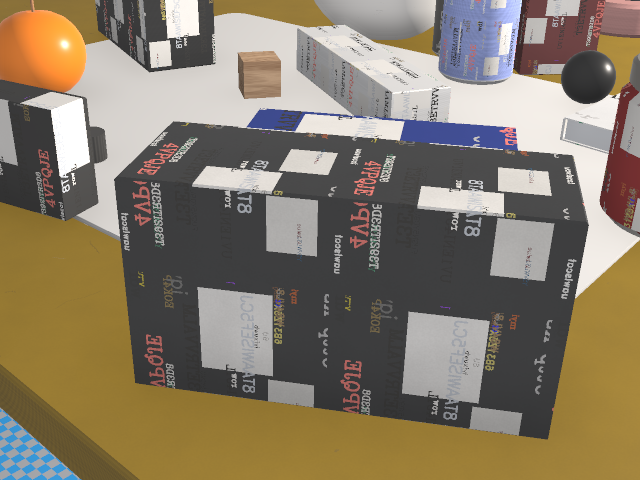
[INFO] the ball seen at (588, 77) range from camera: 0.655 metres
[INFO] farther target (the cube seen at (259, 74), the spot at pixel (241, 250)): the cube seen at (259, 74)
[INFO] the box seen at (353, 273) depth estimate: 0.304 metres
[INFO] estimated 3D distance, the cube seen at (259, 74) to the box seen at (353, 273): 0.398 metres
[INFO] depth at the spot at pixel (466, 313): 0.303 metres
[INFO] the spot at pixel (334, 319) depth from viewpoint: 0.315 metres
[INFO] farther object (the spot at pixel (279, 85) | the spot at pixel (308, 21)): the spot at pixel (308, 21)
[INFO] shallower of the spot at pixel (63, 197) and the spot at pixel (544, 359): the spot at pixel (544, 359)
